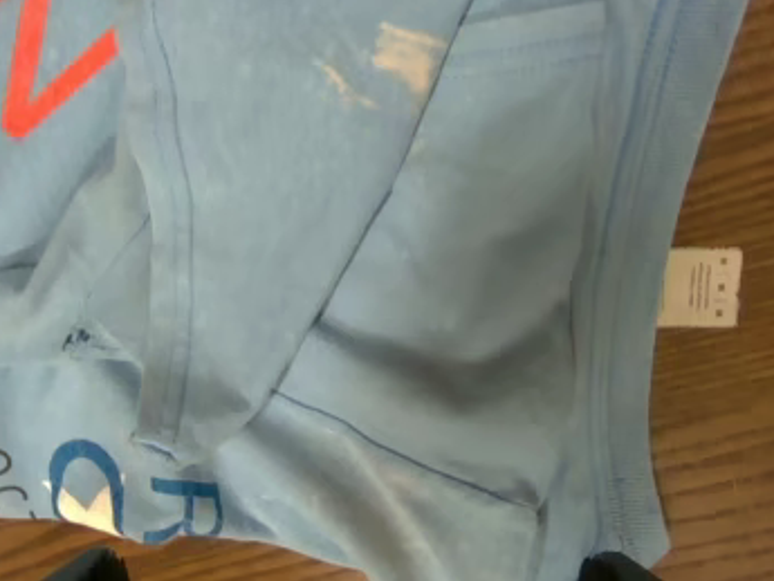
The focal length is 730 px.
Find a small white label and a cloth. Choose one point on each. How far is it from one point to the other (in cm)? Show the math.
Small white label: at (703, 270), depth ≈ 23.4 cm
Cloth: at (200, 272), depth ≈ 25.9 cm
Difference across the image ≈ 16.7 cm
Depth difference = 25.9 - 23.4 = 2.5 cm
Straight-line distance = √(difference across the image² + depth difference²) = √(16.7² + 2.5²) = 16.9 cm
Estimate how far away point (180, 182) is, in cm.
25.2
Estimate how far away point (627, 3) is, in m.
0.214
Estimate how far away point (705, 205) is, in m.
0.227
